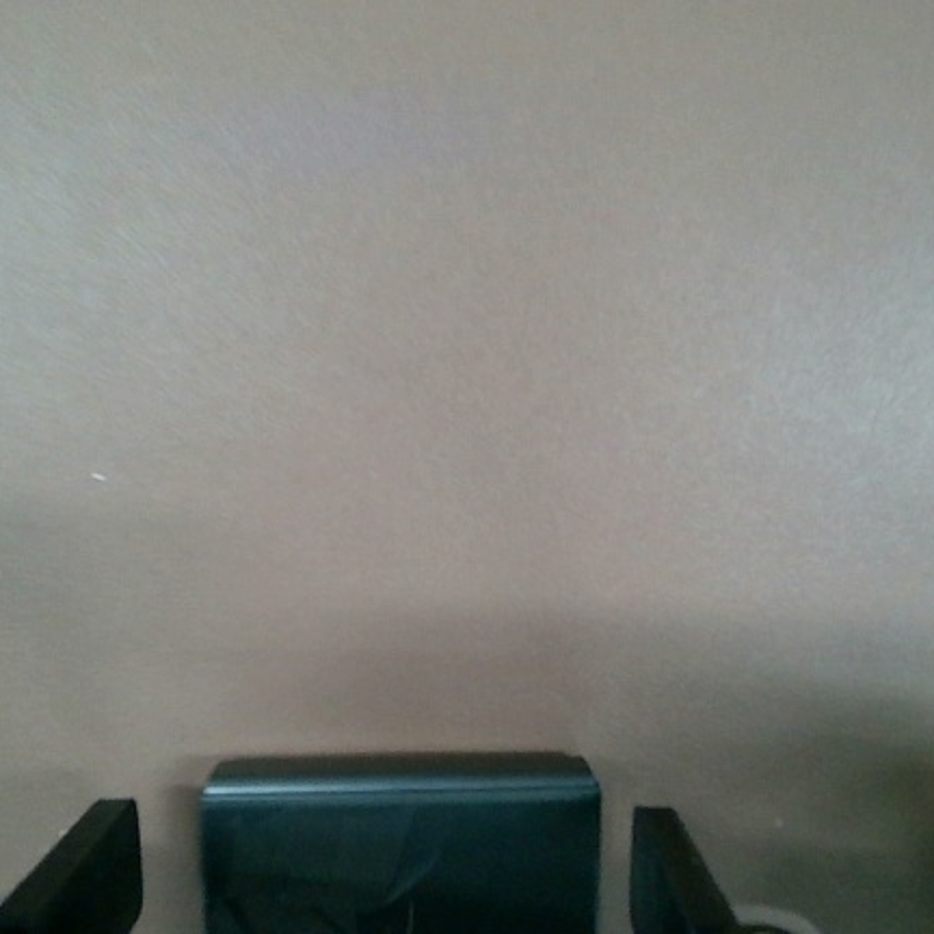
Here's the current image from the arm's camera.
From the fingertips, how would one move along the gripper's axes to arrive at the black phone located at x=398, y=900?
right by 0.001 m, down by 0.009 m, back by 0.010 m
